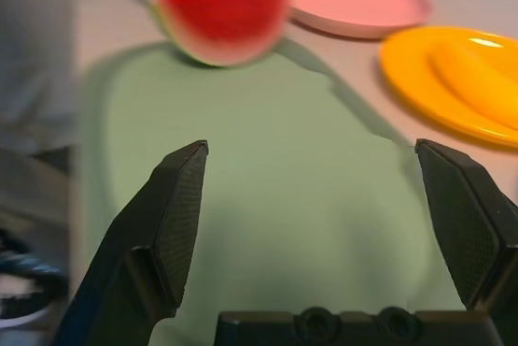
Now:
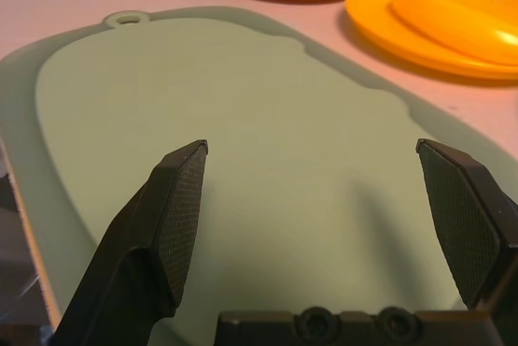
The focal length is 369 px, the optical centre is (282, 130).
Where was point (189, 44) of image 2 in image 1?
[231, 69]
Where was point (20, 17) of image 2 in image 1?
[105, 26]
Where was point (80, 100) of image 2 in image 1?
[131, 108]
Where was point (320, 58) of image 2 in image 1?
[342, 98]
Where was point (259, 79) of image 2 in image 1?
[279, 111]
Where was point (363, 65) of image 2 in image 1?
[381, 111]
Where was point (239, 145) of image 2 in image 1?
[243, 168]
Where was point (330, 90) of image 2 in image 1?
[341, 131]
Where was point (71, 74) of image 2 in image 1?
[130, 84]
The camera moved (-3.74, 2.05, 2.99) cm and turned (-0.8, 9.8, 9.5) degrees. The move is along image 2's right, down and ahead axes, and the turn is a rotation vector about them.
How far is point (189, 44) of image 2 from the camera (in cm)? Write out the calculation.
In image 1: (231, 69)
Lens distortion: small
With the camera's turn undone = (231, 69) rotated by (0.8, -9.8, -9.5) degrees = (154, 76)
Shift in x = 154 - 189 = -35 px
Pixels from centre = 154 - 282 = -128 px
Depth = (focal length * move right - pixels from centre * move ahead) / shift = (369 * (-3.74) - (-128) * 2.99) / (-35) = (-1380.06 - (-382.72)) / (-35) = -997.34 / (-35) = 28.5 cm
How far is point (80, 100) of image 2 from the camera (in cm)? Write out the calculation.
In image 1: (131, 108)
Lens distortion: small
With the camera's turn undone = (131, 108) rotated by (0.8, -9.8, -9.5) degrees = (49, 134)
Shift in y = 134 - 100 = 34 px
Pixels from centre = 134 - 130 = 4 px
Depth = (focal length * move down - pixels from centre * move ahead) / shift = (369 * 2.05 - 4 * 2.99) / 34 = (756.45 - 11.96) / 34 = 744.49 / 34 = 21.9 cm
